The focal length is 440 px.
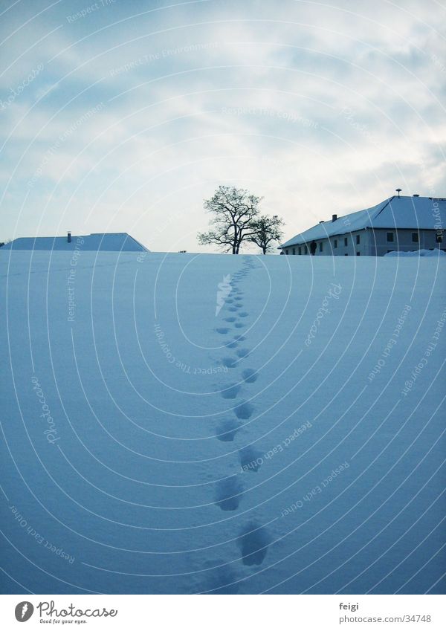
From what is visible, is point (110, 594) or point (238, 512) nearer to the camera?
point (110, 594)

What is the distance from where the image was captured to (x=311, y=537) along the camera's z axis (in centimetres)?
267

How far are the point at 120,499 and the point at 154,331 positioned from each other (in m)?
2.82

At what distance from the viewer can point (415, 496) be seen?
2977mm

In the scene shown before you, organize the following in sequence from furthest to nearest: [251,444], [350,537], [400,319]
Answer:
[400,319] → [251,444] → [350,537]

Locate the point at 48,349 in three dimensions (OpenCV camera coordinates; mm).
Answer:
(-1938, 380, 4895)

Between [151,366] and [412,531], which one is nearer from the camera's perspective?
[412,531]

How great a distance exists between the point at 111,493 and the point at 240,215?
4473cm

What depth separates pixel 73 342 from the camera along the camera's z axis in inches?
200

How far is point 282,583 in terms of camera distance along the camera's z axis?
93.4 inches

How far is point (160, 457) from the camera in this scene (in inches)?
129

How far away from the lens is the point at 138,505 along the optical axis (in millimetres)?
2859

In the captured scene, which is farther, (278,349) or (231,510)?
(278,349)

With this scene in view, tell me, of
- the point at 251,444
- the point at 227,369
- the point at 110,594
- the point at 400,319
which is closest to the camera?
the point at 110,594

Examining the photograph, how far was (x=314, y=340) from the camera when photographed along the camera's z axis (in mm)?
5348

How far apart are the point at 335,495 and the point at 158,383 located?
6.57 ft

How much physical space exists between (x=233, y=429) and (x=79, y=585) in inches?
62.5

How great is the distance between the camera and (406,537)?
269cm

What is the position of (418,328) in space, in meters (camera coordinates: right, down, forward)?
(2.50, 0.17, 5.63)

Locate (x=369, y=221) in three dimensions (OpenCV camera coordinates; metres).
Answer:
(14.14, -9.02, 42.41)

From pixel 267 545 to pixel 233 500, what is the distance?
0.38m

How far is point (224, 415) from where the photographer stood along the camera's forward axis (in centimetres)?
379

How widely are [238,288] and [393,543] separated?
557cm
